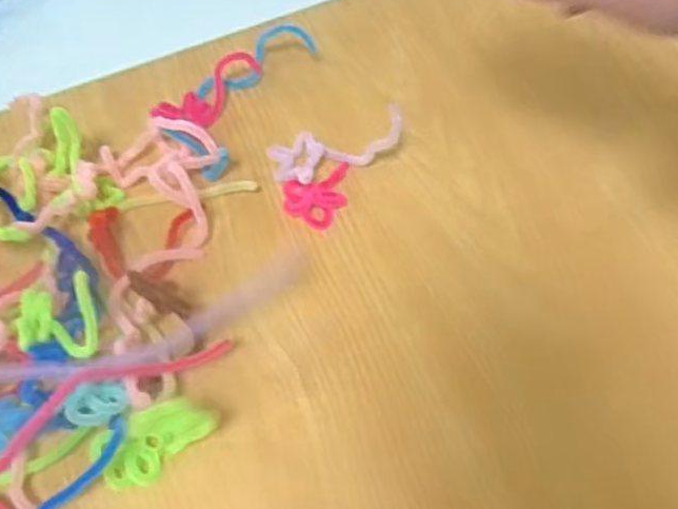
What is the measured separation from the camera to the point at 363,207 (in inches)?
19.20

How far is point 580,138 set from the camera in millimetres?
512

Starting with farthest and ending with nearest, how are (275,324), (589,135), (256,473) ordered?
(589,135)
(275,324)
(256,473)

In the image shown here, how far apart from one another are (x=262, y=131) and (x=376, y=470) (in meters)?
0.26

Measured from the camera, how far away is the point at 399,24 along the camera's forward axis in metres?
0.57

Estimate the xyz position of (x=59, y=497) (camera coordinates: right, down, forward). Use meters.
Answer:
(-0.153, 0.134, 0.395)

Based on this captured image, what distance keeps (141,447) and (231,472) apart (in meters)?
0.05

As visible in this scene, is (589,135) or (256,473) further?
(589,135)

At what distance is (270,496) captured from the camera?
0.40m

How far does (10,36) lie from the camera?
23.28 inches

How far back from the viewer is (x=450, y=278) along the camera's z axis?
461 millimetres

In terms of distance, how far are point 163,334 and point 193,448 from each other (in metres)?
0.07

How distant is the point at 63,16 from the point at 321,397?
0.40 meters

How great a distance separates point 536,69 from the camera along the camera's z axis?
1.782 ft

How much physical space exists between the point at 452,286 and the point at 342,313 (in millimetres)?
72

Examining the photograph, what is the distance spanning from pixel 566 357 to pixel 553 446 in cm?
5.5

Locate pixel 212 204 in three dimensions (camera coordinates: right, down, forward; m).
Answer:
(-0.087, -0.034, 0.493)

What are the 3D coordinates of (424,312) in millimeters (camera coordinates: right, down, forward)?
(54, 36, 451)

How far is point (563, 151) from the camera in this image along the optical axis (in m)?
0.51

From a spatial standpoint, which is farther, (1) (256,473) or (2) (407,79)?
(2) (407,79)

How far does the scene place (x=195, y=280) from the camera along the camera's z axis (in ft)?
1.52

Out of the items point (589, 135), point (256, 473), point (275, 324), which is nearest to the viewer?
point (256, 473)

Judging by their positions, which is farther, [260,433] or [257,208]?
[257,208]
